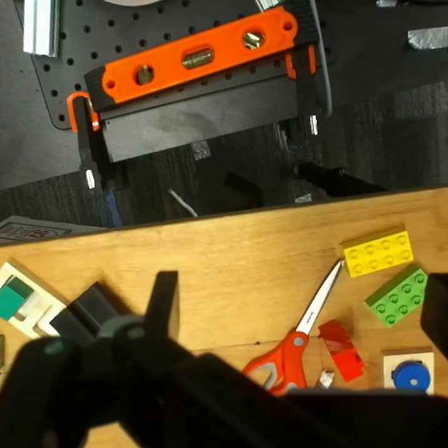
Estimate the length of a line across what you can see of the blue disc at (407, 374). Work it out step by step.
Real span ≈ 3.9 cm
Edges: (393, 373), (430, 377)
Span in the image = √((430 − 393)² + (377 − 373)²) = 37 px
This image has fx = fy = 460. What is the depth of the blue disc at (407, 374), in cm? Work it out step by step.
Depth = focal length × real span / span in the image = 460 × 3.9 / 37 = 48.5 cm
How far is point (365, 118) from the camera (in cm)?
130.0
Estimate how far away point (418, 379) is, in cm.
48.5
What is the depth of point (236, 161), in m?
1.385
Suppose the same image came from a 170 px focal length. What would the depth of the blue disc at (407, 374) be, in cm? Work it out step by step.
Depth = focal length × real span / span in the image = 170 × 3.9 / 37 = 17.9 cm
